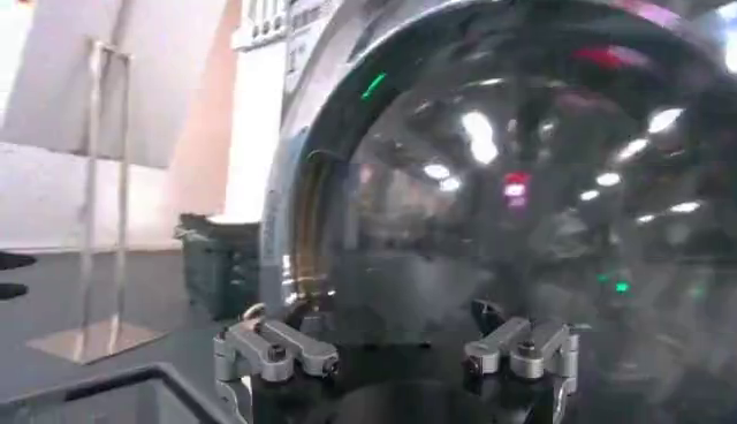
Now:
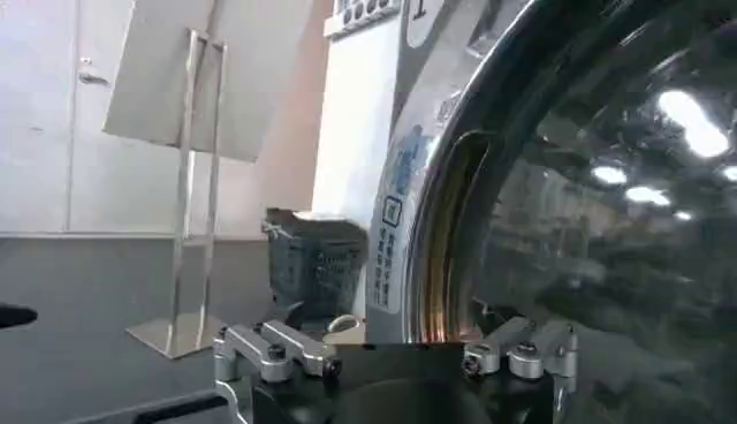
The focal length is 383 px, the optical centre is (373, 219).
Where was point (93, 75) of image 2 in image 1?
out of view
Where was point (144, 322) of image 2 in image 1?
[50, 334]
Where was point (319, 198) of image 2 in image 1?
[231, 202]
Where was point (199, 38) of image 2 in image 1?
[104, 49]
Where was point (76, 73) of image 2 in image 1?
out of view
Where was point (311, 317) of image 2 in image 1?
[229, 316]
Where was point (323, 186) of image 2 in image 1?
[237, 191]
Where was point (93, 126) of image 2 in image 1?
out of view
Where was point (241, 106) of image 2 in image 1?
[150, 115]
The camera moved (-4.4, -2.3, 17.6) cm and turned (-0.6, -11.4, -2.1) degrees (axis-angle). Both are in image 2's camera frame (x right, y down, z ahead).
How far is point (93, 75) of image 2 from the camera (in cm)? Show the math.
Match in image 1: out of view, so can't triangulate
Depth by eye ≈ 289.4 cm
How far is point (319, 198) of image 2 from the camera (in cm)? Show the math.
Match in image 1: (231, 202)
Lens distortion: small
With the camera's turn undone = (231, 202) rotated by (0.6, 11.4, 2.1) degrees = (313, 195)
Disparity in x = 313 - 319 = -6 px, too small to triangulate
Depth by eye ≈ 203.4 cm
